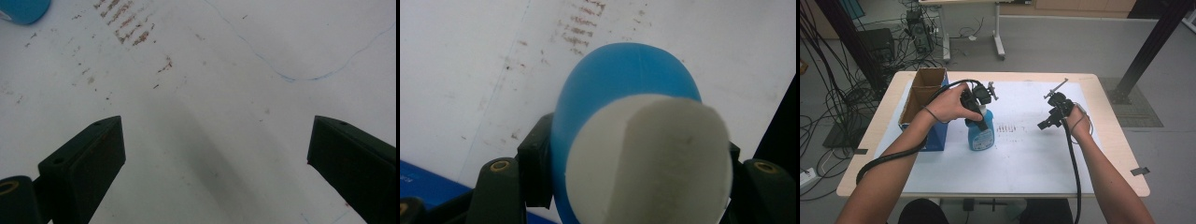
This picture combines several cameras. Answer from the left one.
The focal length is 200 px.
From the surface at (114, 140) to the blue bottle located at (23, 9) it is 0.169 meters.
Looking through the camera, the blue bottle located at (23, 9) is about 0.169 meters away.
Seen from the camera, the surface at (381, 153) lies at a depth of 0.060 meters.
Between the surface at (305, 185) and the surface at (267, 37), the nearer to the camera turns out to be the surface at (305, 185).
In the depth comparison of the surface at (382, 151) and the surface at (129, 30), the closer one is the surface at (382, 151).
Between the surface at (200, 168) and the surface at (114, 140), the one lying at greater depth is the surface at (200, 168).
